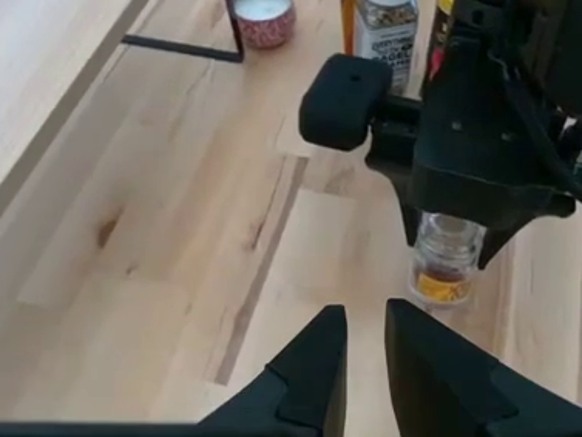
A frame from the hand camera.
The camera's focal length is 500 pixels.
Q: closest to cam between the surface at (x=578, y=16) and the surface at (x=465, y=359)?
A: the surface at (x=465, y=359)
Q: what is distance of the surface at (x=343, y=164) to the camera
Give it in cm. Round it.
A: 42 cm
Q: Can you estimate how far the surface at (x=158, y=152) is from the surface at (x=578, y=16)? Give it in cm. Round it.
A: 36 cm
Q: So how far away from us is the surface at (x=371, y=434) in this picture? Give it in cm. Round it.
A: 31 cm
